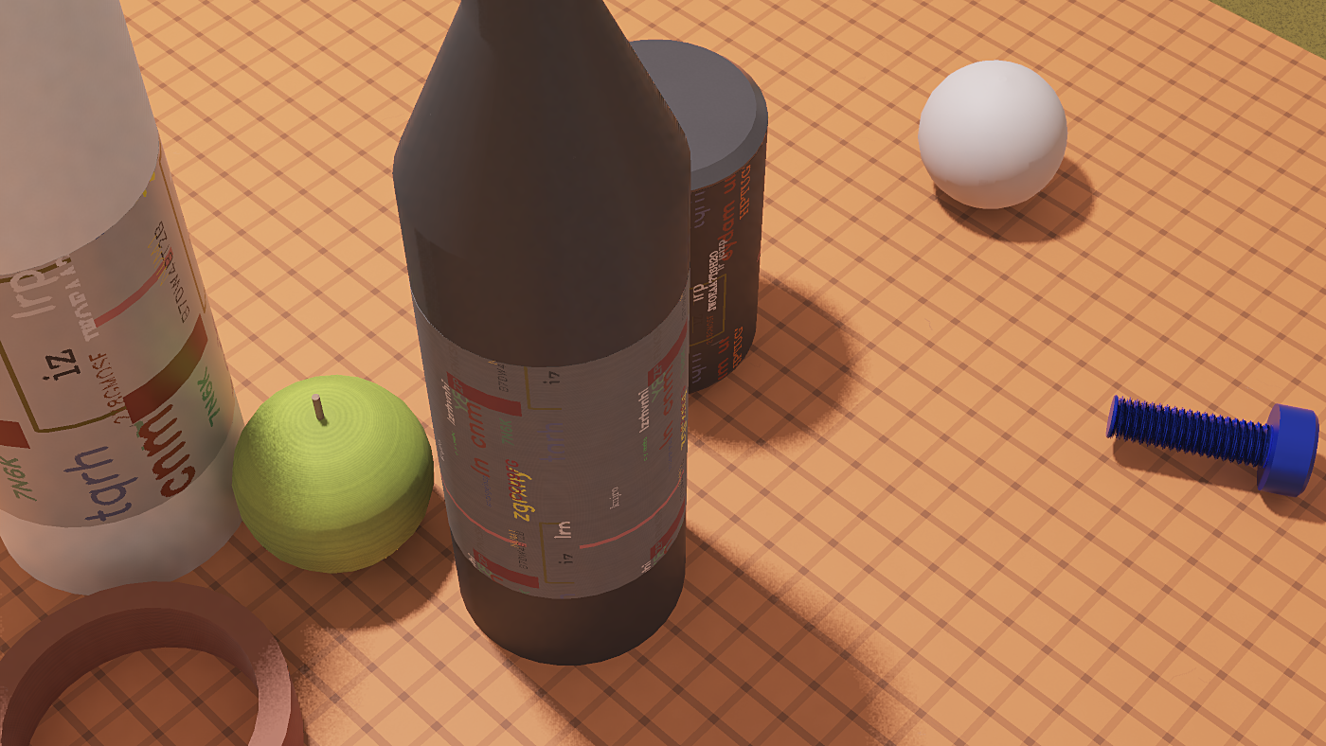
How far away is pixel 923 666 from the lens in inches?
22.68

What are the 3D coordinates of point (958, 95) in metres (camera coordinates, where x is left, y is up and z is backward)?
(-0.111, 0.104, -0.673)

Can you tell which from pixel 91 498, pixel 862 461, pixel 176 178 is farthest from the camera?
pixel 176 178

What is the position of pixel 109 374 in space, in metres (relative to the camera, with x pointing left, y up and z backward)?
(0.160, 0.000, -0.518)

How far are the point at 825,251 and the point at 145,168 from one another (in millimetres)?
286

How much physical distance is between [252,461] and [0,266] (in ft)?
0.384

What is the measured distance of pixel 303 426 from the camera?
0.563 meters

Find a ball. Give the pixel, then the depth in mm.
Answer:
(993,134), 665 mm

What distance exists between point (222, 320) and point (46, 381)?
164 mm

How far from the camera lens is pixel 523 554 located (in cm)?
53.0

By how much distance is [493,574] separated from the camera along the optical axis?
546 millimetres

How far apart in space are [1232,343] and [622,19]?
294 mm

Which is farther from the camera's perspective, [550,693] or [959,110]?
[959,110]

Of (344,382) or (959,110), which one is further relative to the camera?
(959,110)

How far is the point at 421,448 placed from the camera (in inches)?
22.80

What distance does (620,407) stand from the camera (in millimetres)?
482

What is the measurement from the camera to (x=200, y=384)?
0.557 meters

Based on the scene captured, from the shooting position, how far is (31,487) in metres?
0.547
